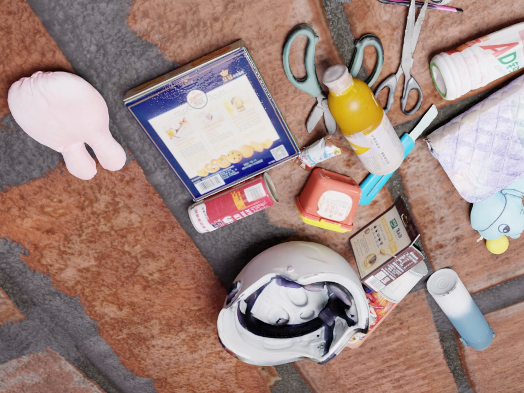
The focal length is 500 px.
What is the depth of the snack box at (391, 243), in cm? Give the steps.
Opposite edges: (357, 267), (416, 226)
Real size across the view ≈ 12.2 cm
Size in the image = √((416 − 357)² + (267 − 226)²) = 72 px
Depth = focal length × real size / size in the image = 500 × 12.2 / 72 = 84.7 cm
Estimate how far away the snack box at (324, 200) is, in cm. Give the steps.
Opposite edges: (296, 198), (355, 215)
Real size across the view ≈ 9.7 cm
Size in the image = √((355 − 296)² + (215 − 198)²) = 61 px
Depth = focal length × real size / size in the image = 500 × 9.7 / 61 = 79.5 cm
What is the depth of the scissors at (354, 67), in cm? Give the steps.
Opposite edges: (308, 24), (308, 132)
Real size across the view ≈ 15.5 cm
Size in the image = 132 − 24 = 108 px
Depth = focal length × real size / size in the image = 500 × 15.5 / 108 = 71.8 cm
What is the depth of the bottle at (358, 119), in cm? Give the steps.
Opposite edges: (331, 66), (392, 172)
Real size across the view ≈ 17.6 cm
Size in the image = √((392 − 331)² + (172 − 66)²) = 122 px
Depth = focal length × real size / size in the image = 500 × 17.6 / 122 = 72.1 cm
